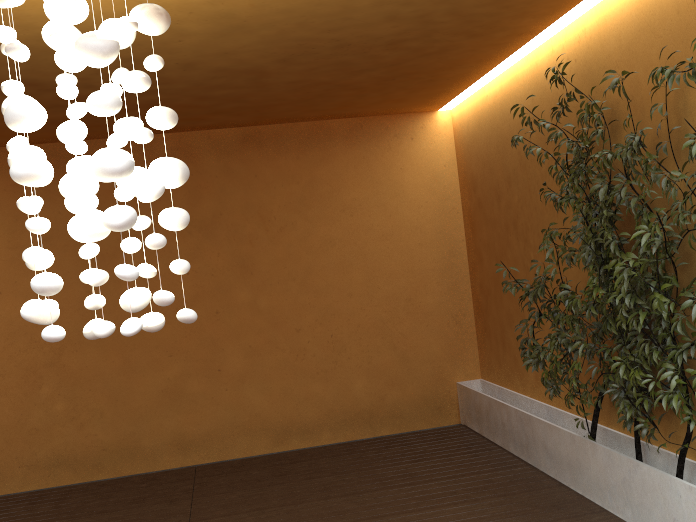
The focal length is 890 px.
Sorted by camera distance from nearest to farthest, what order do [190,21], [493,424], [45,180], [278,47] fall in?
[45,180] → [190,21] → [278,47] → [493,424]

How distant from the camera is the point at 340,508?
5.98 m

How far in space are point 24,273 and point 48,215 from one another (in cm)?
55

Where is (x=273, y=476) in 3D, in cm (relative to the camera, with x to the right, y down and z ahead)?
(-60, 175, 718)

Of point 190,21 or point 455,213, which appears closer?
point 190,21

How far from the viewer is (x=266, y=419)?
8.17 meters

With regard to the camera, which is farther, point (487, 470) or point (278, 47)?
point (487, 470)

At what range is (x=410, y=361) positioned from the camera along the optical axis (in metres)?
8.38

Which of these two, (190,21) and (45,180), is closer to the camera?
(45,180)

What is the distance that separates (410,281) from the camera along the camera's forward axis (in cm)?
839

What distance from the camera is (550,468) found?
6098 millimetres

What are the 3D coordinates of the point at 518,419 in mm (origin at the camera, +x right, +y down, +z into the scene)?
(1303, 1211, 6685)

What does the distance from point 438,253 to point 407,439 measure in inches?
70.2

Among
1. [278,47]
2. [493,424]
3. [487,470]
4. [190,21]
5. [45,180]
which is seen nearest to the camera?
[45,180]

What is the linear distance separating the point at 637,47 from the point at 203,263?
458 centimetres

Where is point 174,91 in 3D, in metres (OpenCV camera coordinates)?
(-1.22, -1.19, 6.37)

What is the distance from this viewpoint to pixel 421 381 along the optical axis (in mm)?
8393

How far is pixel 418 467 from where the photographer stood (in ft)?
22.5

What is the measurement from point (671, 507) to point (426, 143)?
478 centimetres

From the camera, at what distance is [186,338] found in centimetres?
809

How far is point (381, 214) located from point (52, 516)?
3.82 meters

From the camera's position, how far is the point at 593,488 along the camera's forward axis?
17.6 ft

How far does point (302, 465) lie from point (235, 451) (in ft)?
3.09
